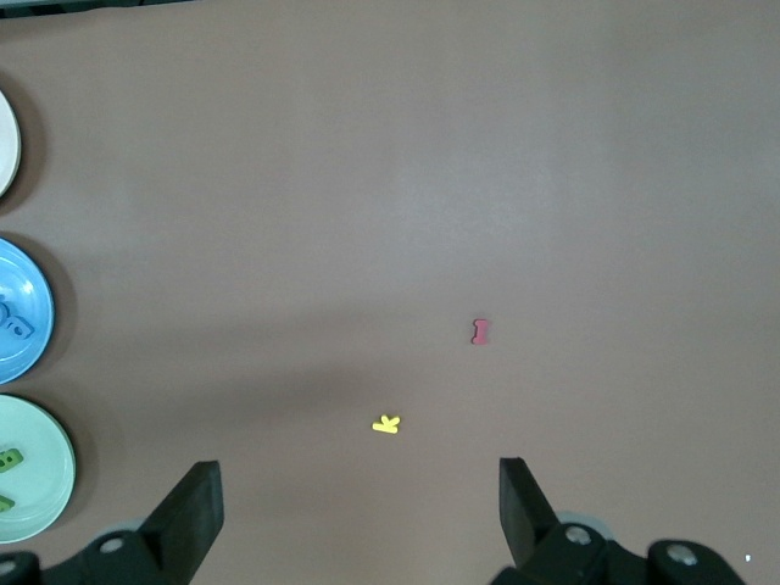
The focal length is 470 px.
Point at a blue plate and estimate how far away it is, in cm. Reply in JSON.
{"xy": [26, 295], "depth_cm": 60.1}
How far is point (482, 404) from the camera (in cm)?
62.3
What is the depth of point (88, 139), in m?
0.590
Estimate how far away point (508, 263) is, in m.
0.606
